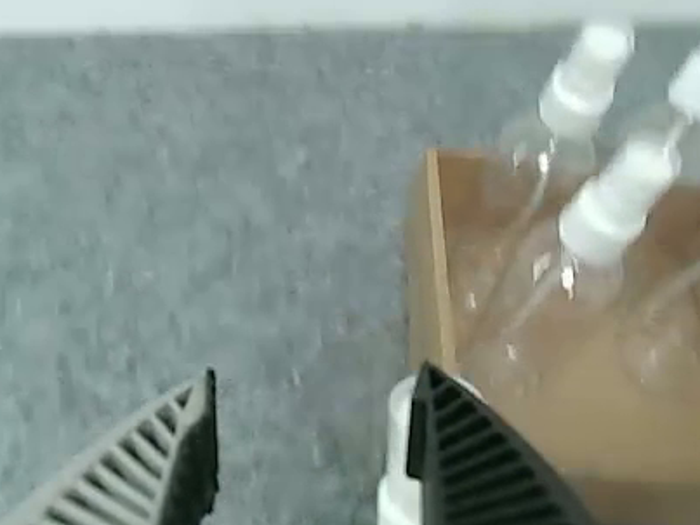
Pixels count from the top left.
**The spot at 412,0 — depth?**
Approximately 522 millimeters.

**The spot at 98,426 — depth?**
Approximately 286 millimeters.

**The spot at 230,96 — depth?**
Approximately 399 millimeters.

**The spot at 202,315 — depth?**
Approximately 324 millimeters.

